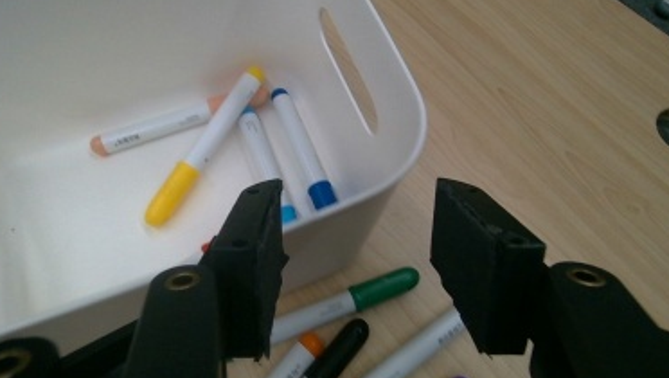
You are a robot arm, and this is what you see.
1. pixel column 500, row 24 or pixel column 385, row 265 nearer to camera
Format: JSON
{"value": "pixel column 385, row 265"}
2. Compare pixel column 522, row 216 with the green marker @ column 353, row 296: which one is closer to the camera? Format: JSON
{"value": "green marker @ column 353, row 296"}
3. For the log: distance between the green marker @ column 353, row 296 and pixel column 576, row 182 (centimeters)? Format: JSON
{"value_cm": 19.7}
